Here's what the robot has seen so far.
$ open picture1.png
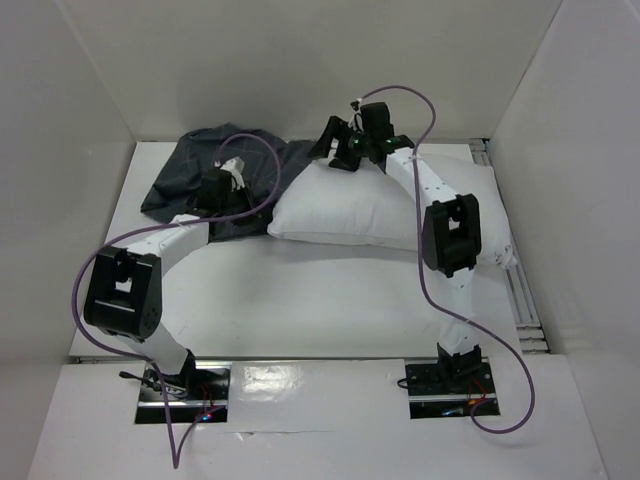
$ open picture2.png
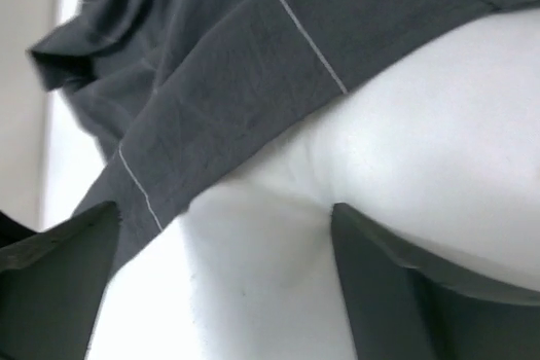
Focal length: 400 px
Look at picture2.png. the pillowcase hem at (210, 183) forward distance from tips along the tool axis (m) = 0.013
